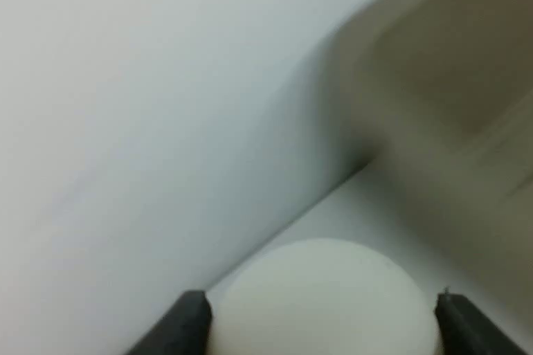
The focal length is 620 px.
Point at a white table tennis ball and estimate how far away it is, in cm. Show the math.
Position in the image: (332, 330)
Edge pixels: (210, 332), (439, 332)
Size in the image = 439 - 210 = 229 px
Actual size ≈ 3.8 cm
Distance from the camera = focal length * actual size / size in the image = 620 * 3.8 / 229 = 10.3 cm
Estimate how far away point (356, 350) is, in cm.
10.1
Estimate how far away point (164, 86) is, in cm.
20.3
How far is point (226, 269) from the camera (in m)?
0.290
